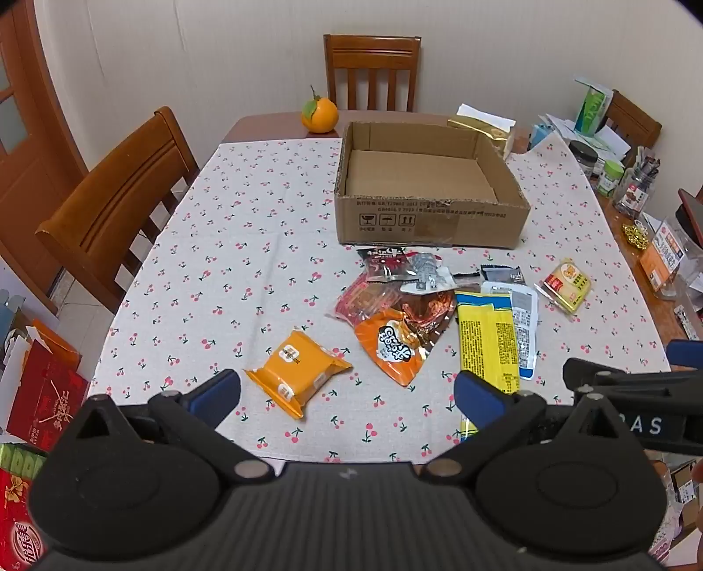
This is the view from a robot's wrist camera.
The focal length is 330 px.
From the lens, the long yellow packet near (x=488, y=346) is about 314 mm away.
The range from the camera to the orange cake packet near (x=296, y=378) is 291 mm.
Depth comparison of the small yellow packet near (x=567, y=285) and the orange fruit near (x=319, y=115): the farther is the orange fruit.
